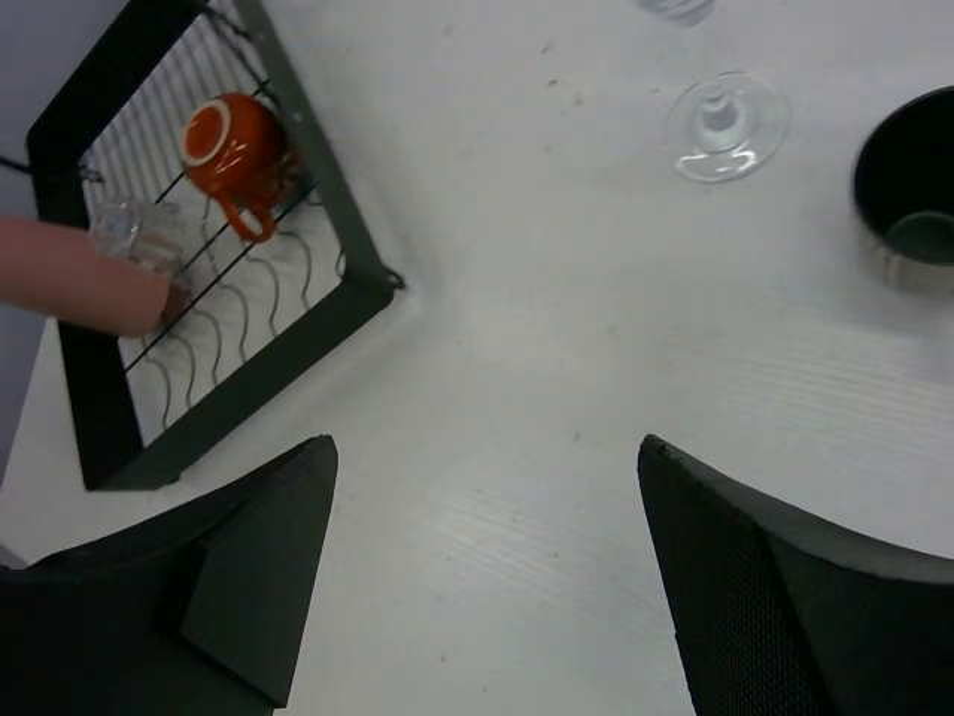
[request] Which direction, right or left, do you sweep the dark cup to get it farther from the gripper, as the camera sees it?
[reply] right
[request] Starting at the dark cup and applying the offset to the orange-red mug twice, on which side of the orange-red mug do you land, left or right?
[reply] left
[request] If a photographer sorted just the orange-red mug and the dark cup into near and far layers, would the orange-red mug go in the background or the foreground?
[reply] the background
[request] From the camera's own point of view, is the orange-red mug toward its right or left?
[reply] left
